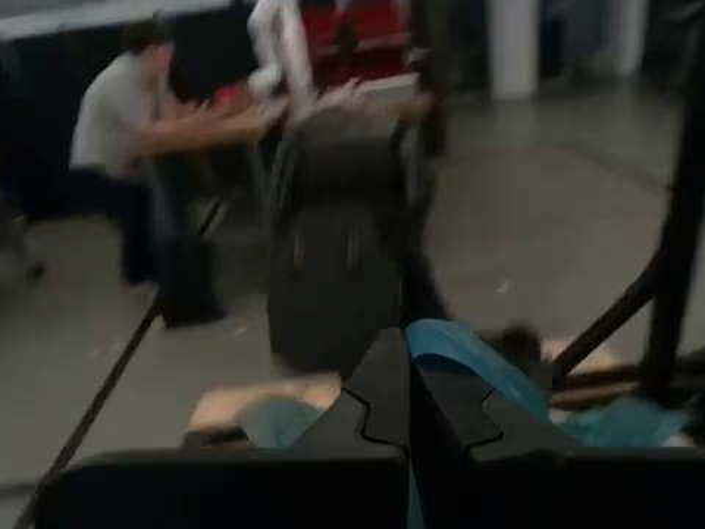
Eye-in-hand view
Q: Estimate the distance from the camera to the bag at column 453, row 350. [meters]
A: ~0.09m.
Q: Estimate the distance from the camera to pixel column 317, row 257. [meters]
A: ~0.21m.
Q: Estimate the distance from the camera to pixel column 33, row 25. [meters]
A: ~4.14m.
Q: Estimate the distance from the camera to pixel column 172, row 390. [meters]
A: ~2.22m.
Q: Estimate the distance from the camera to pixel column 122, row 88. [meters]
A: ~2.40m.
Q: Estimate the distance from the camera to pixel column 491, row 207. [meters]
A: ~3.56m.
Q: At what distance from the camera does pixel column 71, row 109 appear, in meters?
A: ~4.29m.
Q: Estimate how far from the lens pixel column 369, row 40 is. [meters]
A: ~3.55m.
